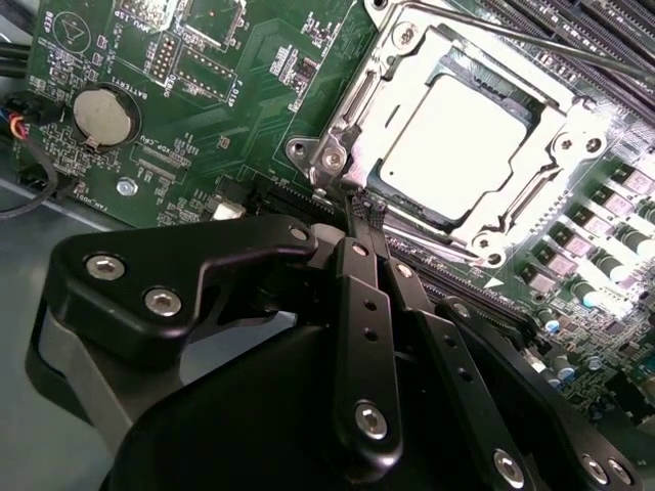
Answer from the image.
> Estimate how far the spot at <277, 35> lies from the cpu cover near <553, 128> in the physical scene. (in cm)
roughly 10.0 centimetres
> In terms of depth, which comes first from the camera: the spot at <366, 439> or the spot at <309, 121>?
The nearer one is the spot at <366, 439>.
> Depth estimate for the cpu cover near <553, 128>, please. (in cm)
It's 14.0 centimetres away.
